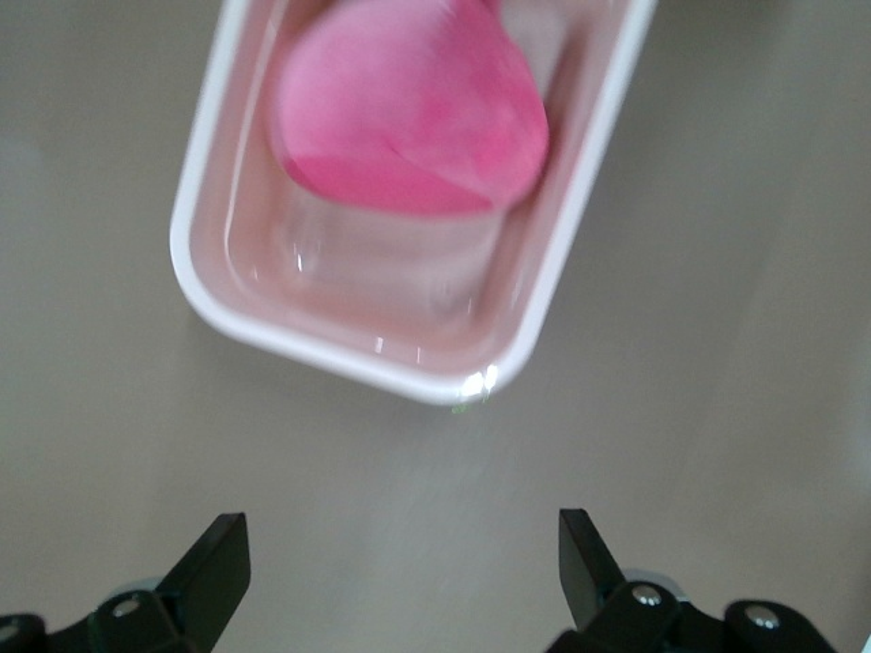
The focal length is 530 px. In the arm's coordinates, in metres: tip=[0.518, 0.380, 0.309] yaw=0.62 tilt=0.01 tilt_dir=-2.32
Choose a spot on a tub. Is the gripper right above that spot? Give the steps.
Tub: pixel (410, 374)
Spot straight below the gripper: (420, 392)
Error right in the picture ≈ -0.006 m
Error up in the picture ≈ 0.012 m
Picture right, in the arm's axes = (cos(yaw), sin(yaw)) = (cos(0.62), sin(0.62)) = (0.814, 0.581)
Picture up, in the arm's axes = (-sin(yaw), cos(yaw)) = (-0.581, 0.814)
Move = error right × picture right + error up × picture up = -0.006 × (0.814, 0.581) + 0.012 × (-0.581, 0.814) = (-0.012, 0.006) m
Target = tip + move = (0.518, 0.380) + (-0.012, 0.006) = (0.506, 0.386) m
Length of the move = √((-0.012)² + 0.006²) = 0.013 m
Lined up (within 0.02 m)? 0.013 < 0.02, so yes
